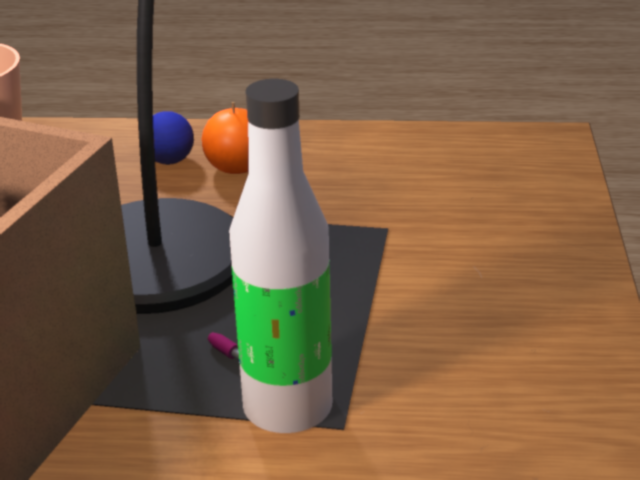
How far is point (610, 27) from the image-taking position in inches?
120.51

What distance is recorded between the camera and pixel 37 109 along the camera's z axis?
2.729 metres

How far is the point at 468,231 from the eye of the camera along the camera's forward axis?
948 mm

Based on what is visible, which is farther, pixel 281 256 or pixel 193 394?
pixel 193 394

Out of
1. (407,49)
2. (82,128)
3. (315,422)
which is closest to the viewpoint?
(315,422)

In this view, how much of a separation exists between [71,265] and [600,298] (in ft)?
1.300

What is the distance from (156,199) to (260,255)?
23.1 centimetres

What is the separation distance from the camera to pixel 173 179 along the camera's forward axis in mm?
1030

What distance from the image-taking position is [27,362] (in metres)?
0.691

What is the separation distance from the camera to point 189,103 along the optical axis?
273.7cm

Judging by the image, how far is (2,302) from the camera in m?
0.655

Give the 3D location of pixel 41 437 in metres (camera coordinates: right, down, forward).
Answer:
(-0.175, 0.124, 0.722)

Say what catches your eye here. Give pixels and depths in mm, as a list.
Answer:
- bottle (281, 272): 678 mm

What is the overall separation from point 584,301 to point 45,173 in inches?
15.90

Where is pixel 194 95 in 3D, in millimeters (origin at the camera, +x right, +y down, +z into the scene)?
(-302, -348, 2773)

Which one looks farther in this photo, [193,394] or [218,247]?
[218,247]

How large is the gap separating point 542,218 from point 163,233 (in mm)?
314

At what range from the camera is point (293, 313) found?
0.696 metres
